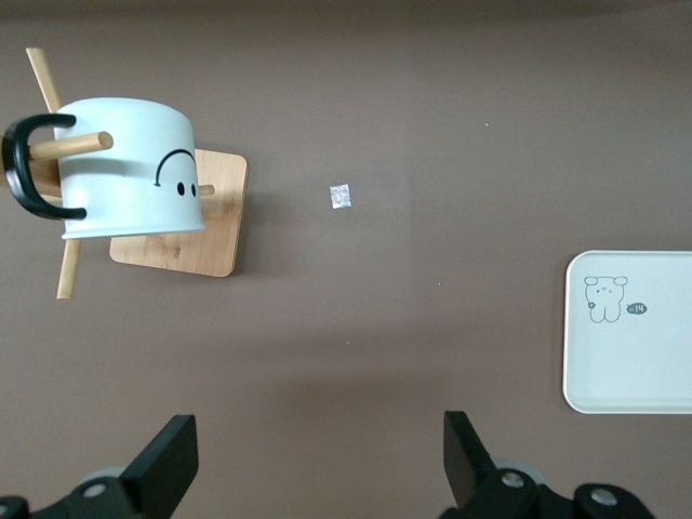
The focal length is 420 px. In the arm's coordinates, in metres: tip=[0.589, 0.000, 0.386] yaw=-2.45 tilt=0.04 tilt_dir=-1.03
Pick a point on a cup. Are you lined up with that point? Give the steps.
Cup: at (135, 188)
Where the gripper would land: (340, 297)
Offset right in the picture ≈ -0.126 m
Offset up in the picture ≈ 0.108 m
Picture right, in the arm's axes = (cos(yaw), sin(yaw)) = (cos(-2.45), sin(-2.45)) = (-0.770, -0.638)
Picture up, in the arm's axes = (-sin(yaw), cos(yaw)) = (0.638, -0.770)
Move = offset right × picture right + offset up × picture up = -0.126 × (-0.770, -0.638) + 0.108 × (0.638, -0.770) = (0.166, -0.003) m
Target = tip + move = (0.589, 0.000) + (0.166, -0.003) = (0.755, -0.003) m
Distance to move = √(0.166² + (-0.003)²) = 0.166 m
Lined up (within 0.02 m)? 0.166 ≥ 0.02, so no
